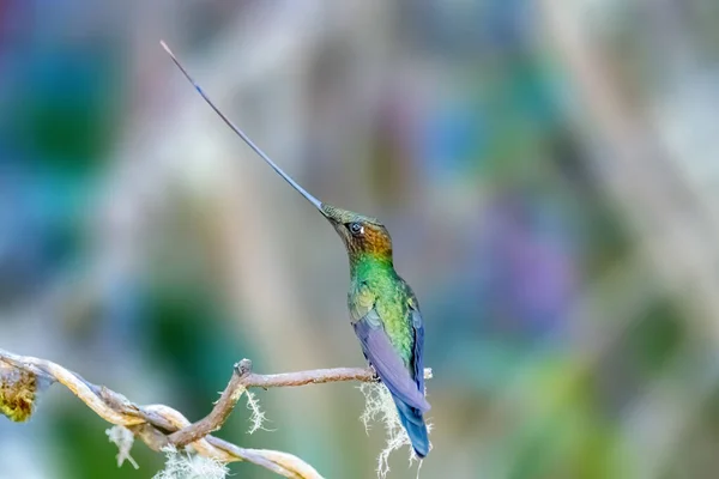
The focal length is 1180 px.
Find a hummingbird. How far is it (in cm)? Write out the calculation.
Pixel: (369, 297)
Endpoints: (161, 42), (427, 452)
Size in the image = sqrt((427 - 161)^2 + (452 - 42)^2) = 489 px
Actual size: about 19.5 cm
Depth = focal length * actual size / size in the image = 1180 * 19.5 / 489 = 47.1 cm
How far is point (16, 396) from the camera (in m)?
0.456
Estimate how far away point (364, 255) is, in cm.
47.6
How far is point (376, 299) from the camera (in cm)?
47.4
